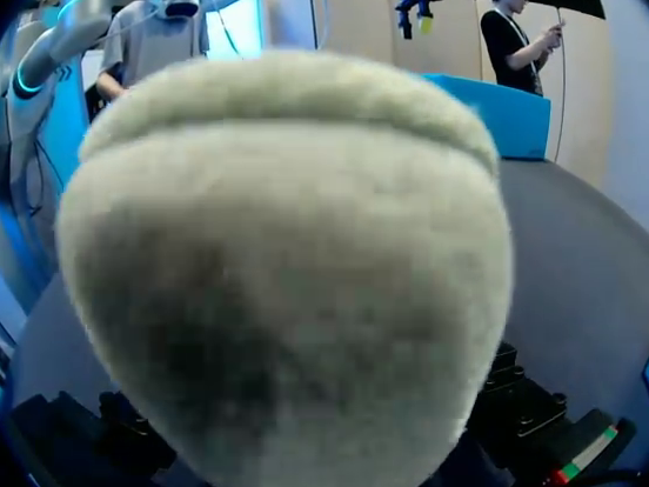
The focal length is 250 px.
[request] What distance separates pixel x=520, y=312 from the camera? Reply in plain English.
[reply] Close to 4.7 inches.
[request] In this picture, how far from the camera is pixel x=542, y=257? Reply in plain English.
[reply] Approximately 6.0 inches.
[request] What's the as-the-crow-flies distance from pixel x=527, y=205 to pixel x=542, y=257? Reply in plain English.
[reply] My estimate is 4.1 inches.
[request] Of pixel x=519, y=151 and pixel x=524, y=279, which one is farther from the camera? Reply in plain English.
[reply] Pixel x=519, y=151 is deeper.
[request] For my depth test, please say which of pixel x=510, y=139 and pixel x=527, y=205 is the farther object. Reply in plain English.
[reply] Pixel x=510, y=139 is further away.
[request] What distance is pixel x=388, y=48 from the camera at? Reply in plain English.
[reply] Roughly 58.9 inches from the viewpoint.
